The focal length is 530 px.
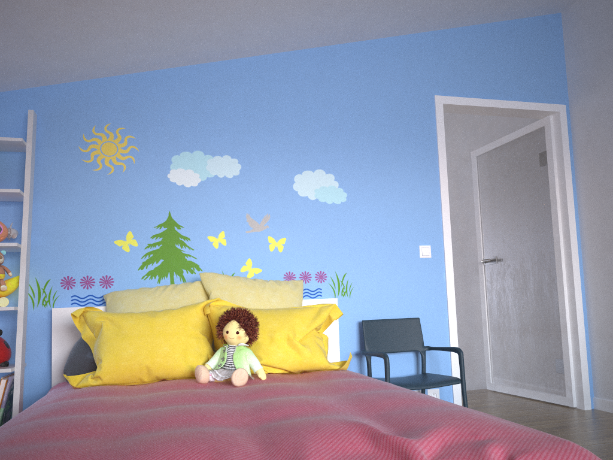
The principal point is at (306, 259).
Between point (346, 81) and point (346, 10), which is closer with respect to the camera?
point (346, 10)

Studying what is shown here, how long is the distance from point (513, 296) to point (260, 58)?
2.64 m

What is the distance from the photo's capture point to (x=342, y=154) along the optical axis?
130 inches

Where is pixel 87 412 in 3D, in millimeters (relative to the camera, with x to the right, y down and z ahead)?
(-685, 480, 1660)

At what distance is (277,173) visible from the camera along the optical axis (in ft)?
10.5

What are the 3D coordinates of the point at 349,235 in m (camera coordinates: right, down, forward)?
(0.26, -0.15, 3.27)

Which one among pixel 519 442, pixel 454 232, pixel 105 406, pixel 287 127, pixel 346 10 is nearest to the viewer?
pixel 519 442

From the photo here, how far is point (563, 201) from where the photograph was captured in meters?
3.74

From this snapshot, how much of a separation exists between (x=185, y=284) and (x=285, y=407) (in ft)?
4.58

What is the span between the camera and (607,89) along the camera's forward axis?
347 centimetres

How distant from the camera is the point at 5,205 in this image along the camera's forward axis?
2794 millimetres

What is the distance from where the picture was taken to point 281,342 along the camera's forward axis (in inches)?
92.8

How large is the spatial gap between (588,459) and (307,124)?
8.33 ft

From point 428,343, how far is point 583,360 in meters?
1.17

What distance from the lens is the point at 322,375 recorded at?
2273 mm

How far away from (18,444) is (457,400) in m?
2.67

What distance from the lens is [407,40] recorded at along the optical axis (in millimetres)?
3511

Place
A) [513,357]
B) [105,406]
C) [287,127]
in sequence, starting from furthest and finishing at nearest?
[513,357] → [287,127] → [105,406]

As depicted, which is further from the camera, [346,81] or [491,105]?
[491,105]

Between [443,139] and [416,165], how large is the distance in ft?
0.87

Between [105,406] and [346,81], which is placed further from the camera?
[346,81]

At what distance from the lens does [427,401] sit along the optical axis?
1635 millimetres

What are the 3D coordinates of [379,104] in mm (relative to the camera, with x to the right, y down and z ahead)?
(468, -995, 3413)
